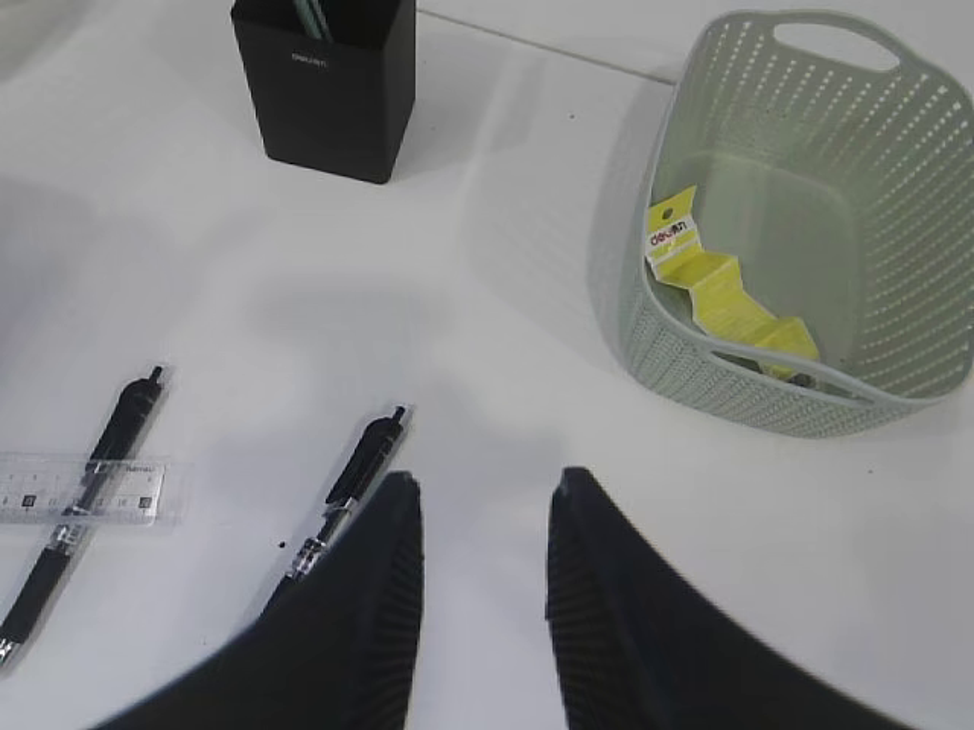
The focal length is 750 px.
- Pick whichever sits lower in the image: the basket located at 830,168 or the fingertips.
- In the image, the fingertips appear lower than the basket located at 830,168.
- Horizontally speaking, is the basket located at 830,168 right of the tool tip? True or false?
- true
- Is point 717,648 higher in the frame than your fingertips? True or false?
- False.
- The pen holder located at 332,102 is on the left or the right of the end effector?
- Looks like left.
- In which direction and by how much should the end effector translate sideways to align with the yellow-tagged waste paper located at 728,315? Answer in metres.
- Best guess: 0.141m to the right.
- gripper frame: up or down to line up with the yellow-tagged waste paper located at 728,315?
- You'd move down.
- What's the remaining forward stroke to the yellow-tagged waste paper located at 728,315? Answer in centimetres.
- Close to 27.8cm.
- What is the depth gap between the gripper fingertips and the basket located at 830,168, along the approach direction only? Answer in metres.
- 0.352m.
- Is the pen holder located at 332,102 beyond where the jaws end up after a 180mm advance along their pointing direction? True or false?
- true
